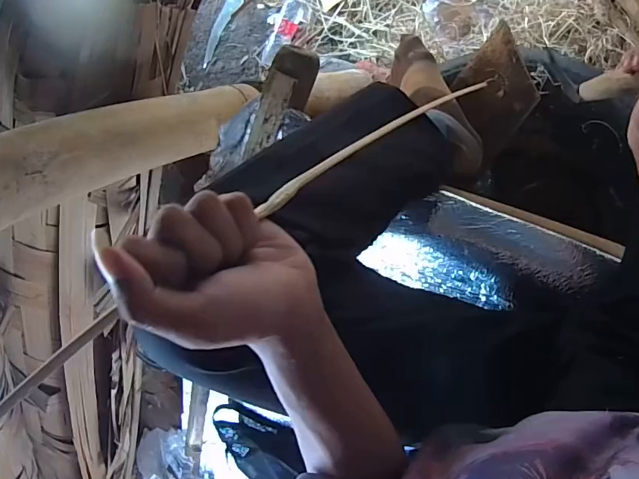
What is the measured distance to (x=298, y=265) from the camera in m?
0.25

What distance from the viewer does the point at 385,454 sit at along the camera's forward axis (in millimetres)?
299

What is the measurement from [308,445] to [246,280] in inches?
5.98

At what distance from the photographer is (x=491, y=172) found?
708mm

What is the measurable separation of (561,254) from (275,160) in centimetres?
33.7

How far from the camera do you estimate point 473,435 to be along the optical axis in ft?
1.15

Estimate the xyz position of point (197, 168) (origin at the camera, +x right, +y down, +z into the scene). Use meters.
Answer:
(-0.196, -0.107, 0.709)

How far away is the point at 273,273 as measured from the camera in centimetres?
23.1

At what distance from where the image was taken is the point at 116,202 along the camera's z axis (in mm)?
578

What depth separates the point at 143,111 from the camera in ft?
1.58

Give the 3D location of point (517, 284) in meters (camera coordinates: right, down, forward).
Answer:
(0.226, 0.054, 0.501)

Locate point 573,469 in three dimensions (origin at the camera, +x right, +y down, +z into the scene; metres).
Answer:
(0.159, 0.160, 0.251)

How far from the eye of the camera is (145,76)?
0.54m

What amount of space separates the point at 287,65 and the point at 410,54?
0.18 meters

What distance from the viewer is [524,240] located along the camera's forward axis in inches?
19.43
